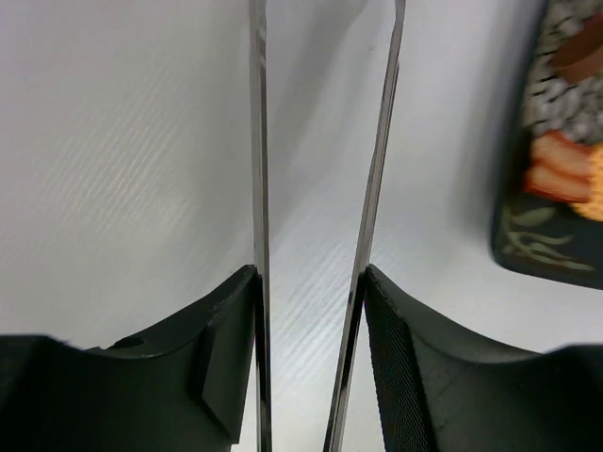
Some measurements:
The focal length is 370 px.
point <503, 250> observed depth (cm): 20.1
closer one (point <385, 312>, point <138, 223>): point <385, 312>
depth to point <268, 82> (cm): 19.1
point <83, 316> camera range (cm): 19.9
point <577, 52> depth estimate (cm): 19.4
